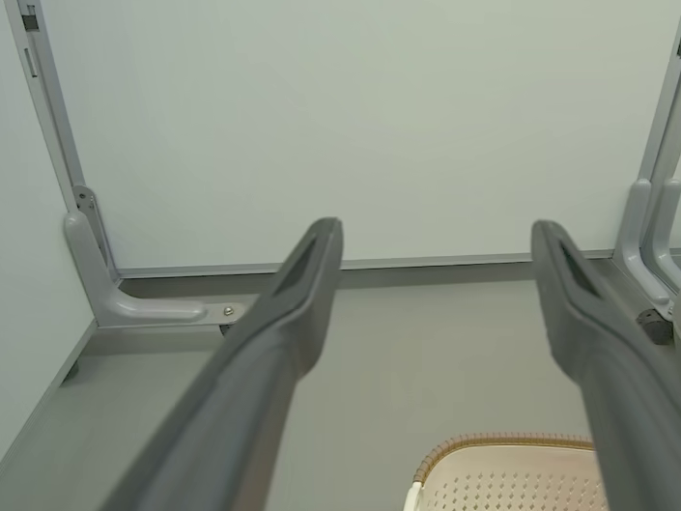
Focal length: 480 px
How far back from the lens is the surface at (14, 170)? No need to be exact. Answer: 59 centimeters
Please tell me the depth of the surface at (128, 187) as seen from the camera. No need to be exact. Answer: 80 centimeters
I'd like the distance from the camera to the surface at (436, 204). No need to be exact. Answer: 83 centimeters
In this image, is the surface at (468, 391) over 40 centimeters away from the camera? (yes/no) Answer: yes
